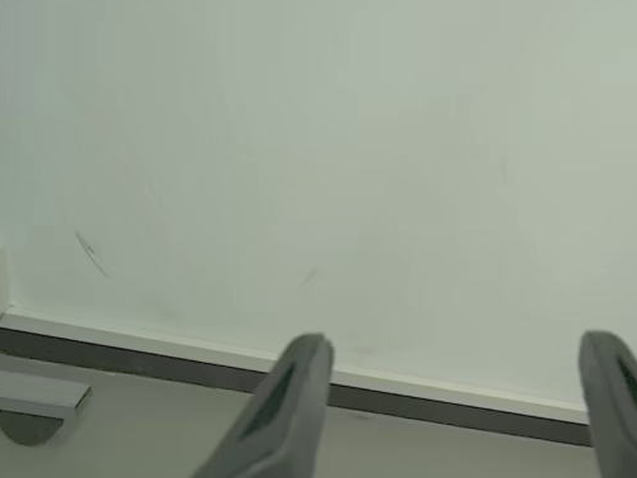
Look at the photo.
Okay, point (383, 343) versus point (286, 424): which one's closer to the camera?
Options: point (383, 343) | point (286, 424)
point (286, 424)
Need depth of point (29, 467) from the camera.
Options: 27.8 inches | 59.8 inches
27.8 inches
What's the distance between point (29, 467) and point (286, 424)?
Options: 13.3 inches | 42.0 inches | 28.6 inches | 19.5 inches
28.6 inches
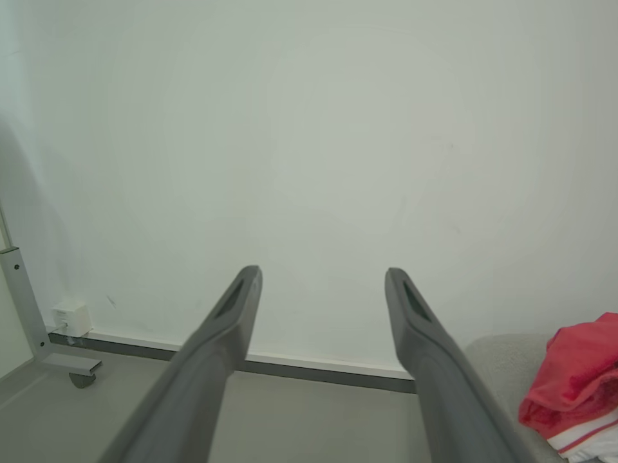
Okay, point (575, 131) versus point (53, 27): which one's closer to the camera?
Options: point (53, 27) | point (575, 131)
point (575, 131)
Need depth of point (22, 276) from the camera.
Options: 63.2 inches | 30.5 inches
30.5 inches
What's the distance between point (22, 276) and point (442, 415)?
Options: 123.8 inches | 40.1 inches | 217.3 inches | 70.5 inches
40.1 inches
